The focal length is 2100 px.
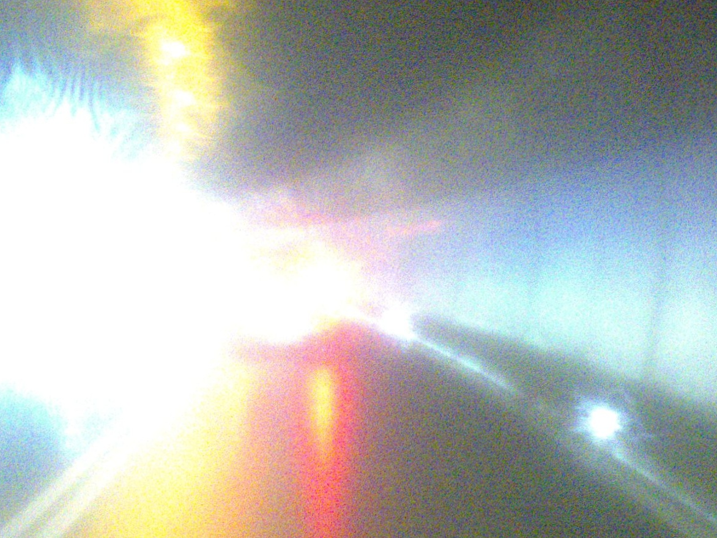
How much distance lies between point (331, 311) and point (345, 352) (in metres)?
0.63

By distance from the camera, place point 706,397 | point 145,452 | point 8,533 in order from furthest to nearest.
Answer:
point 706,397 → point 145,452 → point 8,533

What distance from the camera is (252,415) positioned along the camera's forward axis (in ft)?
101

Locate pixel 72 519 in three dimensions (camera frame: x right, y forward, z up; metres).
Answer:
(-1.64, 12.06, -1.43)

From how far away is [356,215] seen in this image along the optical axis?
101 feet

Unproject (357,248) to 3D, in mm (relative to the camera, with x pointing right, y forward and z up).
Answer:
(-13, 30850, 298)

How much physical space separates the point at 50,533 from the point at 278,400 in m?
19.6

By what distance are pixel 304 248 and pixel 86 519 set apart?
1938 centimetres

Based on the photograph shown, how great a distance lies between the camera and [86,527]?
11.9 m

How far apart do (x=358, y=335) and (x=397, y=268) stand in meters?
1.14

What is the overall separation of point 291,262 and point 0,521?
63.9 feet

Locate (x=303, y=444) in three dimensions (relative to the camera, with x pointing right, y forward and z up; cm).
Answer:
(-81, 3067, -255)

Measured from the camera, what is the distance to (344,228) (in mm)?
30718

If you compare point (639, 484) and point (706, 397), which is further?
point (706, 397)

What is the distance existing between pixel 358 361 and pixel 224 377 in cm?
198

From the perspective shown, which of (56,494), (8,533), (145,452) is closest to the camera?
(8,533)

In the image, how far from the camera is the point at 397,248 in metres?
31.0

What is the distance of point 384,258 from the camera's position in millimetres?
30761

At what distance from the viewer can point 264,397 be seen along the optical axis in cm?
3080

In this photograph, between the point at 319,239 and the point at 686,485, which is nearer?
the point at 686,485

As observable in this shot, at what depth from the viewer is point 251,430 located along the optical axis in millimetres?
30700

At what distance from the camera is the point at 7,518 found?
11.2 meters

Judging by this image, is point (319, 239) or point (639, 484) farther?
point (319, 239)
